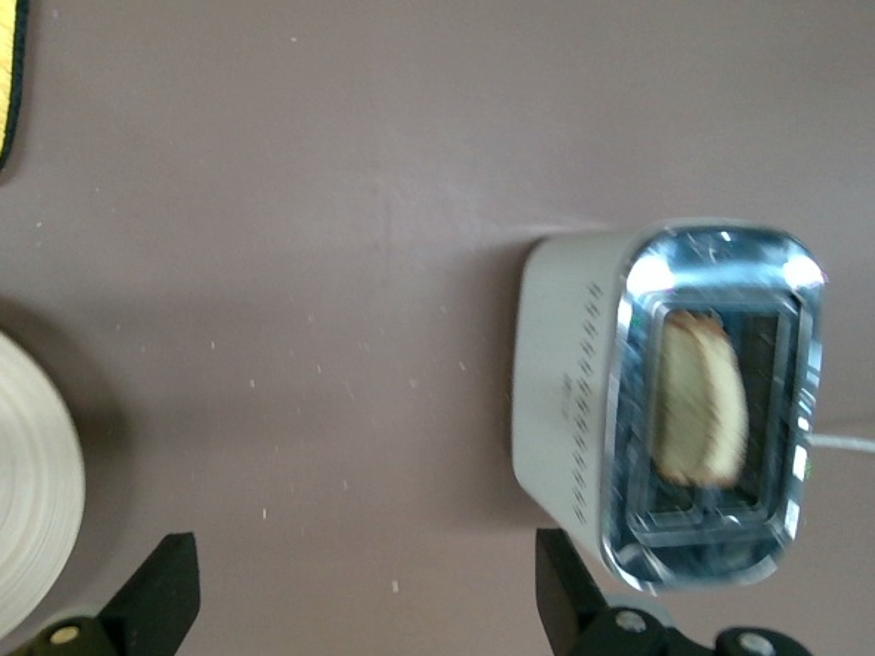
I need to move sideways to line up with the bread, and the move is 19.1 cm right.
Moving straight along its axis, the tool tip reaches the level of the bread after 17.7 cm.
